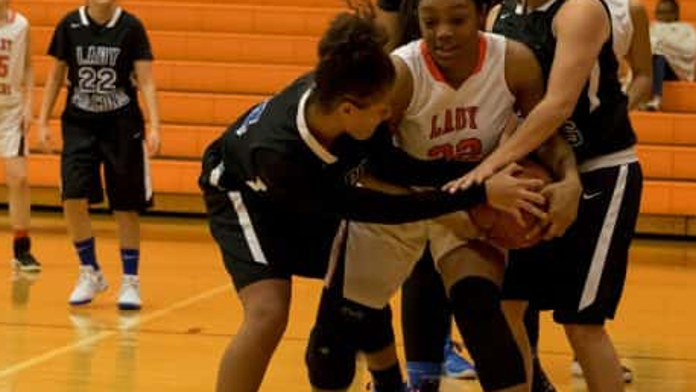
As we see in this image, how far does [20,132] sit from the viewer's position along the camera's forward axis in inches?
539

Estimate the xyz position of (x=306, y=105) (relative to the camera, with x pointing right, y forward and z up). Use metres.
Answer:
(-0.09, 6.33, 0.20)

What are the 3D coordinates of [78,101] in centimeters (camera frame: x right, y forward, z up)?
(-110, 1177, 39)

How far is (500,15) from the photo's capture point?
752 cm

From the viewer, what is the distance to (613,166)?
6887 mm

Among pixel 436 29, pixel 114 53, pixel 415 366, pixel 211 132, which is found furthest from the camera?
pixel 211 132

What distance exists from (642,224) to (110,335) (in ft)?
26.3

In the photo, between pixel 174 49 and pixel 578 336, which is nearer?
pixel 578 336

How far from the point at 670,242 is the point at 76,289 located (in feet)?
22.2

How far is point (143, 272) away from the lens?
13.9 meters

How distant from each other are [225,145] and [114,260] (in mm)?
7892

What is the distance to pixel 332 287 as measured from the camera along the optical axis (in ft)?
23.3

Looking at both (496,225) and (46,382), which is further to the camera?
(46,382)

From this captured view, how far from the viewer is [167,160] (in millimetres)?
19068

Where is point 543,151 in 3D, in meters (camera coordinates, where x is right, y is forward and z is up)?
(0.45, 6.63, 0.10)

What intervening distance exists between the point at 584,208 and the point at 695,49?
1323 cm

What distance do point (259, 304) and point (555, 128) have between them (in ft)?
2.63

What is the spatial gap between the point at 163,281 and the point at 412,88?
7010 millimetres

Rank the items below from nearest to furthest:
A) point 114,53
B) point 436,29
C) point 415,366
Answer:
point 436,29, point 415,366, point 114,53

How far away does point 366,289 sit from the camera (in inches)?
279

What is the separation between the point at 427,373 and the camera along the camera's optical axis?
26.7 feet

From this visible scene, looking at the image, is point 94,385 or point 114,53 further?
point 114,53

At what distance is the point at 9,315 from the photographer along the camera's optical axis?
446 inches
